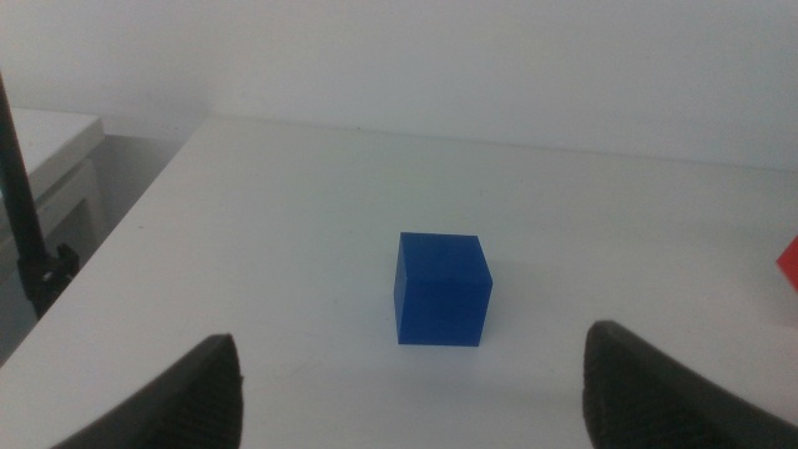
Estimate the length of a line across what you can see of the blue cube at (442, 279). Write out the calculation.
Physical size ≈ 6.7 cm
Edges: (440, 345), (445, 235)
Size in pixels = √((445 - 440)² + (345 - 235)²) = 110 px
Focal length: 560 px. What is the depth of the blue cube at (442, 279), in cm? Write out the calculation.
Depth = focal length · physical size / size in pixels = 560 · 6.7 / 110 = 34.1 cm
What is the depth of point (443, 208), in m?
0.498
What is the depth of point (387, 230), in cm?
46.0
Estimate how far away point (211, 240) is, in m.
0.427
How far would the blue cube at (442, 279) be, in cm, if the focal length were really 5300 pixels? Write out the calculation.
Depth = focal length · physical size / size in pixels = 5300 · 6.7 / 110 = 322.8 cm
